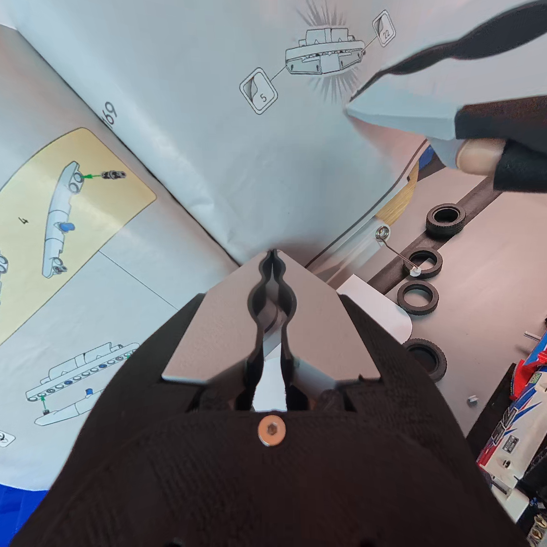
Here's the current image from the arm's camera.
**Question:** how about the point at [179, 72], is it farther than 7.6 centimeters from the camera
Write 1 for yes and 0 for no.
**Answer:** 1

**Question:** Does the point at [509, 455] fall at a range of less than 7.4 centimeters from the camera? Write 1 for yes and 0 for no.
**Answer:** 0

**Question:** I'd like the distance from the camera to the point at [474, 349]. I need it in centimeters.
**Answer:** 23.8 centimeters.

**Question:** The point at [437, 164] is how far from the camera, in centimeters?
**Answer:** 36.8 centimeters.

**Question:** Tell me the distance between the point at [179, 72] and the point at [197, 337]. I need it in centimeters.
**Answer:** 12.8 centimeters.

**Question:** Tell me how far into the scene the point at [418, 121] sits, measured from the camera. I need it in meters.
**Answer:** 0.099 meters.

